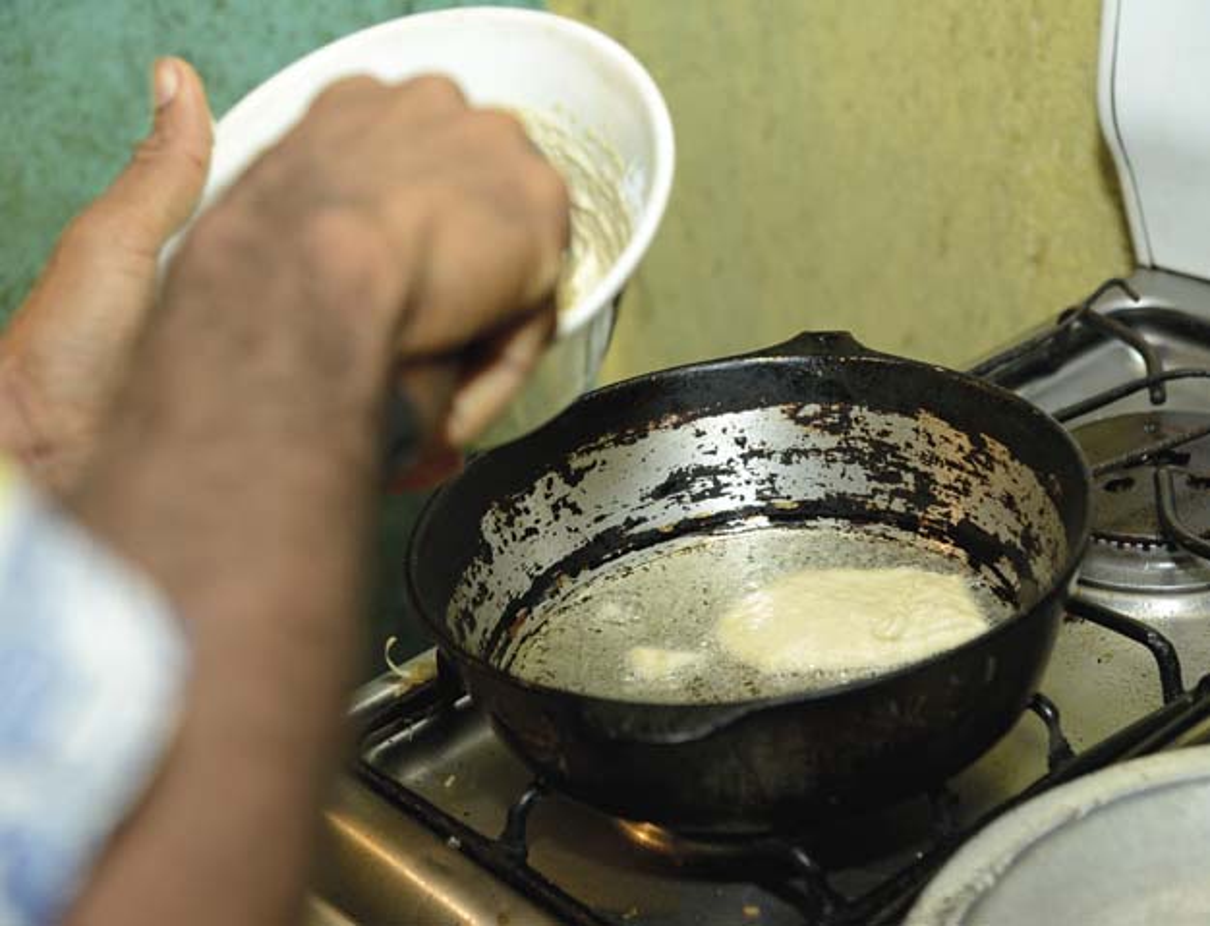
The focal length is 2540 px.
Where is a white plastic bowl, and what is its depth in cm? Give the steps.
Pixel: (501, 82)
Opposite edges: (339, 39), (652, 236)
Apparent size = √((652 − 339)² + (236 − 39)²) = 370 px
Physical size ≈ 13.0 cm
Depth = focal length × physical size ÷ apparent size = 2540 × 13.0 ÷ 370 = 89.2 cm
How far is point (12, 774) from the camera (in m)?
0.639
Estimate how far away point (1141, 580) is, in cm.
107.2
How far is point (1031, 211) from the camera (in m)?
1.455
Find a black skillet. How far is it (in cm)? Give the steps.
Pixel: (727, 480)
Opposite edges: (426, 619), (1087, 520)
Apparent size = √((1087 − 426)² + (619 − 520)²) = 668 px
Physical size ≈ 27.4 cm
Depth = focal length × physical size ÷ apparent size = 2540 × 27.4 ÷ 668 = 104.2 cm
